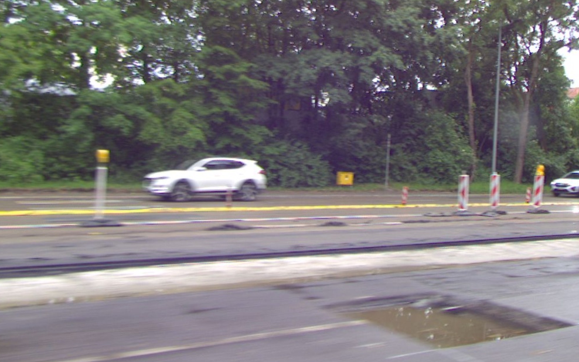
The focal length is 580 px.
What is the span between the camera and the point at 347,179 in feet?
99.0

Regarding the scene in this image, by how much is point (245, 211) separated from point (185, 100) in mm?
10923

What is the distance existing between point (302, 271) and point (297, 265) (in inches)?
8.4

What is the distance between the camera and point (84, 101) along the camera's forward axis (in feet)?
77.0

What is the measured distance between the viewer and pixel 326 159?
32.8 meters

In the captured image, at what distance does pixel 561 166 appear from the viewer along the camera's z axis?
39697mm

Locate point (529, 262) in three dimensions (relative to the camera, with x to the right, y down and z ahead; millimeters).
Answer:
(4026, 1321, 9660)

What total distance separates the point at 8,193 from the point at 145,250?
13.3m

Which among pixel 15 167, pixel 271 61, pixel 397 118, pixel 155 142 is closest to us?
pixel 15 167

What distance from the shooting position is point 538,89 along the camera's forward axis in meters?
40.1

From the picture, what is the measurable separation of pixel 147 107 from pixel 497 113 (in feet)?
76.7

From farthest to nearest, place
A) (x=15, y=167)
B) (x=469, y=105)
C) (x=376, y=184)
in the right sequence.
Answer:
(x=469, y=105) > (x=376, y=184) > (x=15, y=167)

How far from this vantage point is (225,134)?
88.7 feet

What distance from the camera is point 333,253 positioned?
9963 millimetres

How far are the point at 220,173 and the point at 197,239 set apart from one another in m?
11.4

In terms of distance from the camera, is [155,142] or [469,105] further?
[469,105]

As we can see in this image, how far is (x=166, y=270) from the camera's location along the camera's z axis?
27.0 ft

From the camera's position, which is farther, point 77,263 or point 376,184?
point 376,184

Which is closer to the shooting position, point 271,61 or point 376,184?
point 271,61

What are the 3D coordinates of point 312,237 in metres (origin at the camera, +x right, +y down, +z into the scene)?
(0.45, 1.04, 11.07)

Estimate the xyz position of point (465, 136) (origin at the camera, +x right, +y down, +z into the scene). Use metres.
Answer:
(10.83, -2.65, 35.51)

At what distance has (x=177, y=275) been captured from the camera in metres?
7.92

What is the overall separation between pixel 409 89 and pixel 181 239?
3337 centimetres
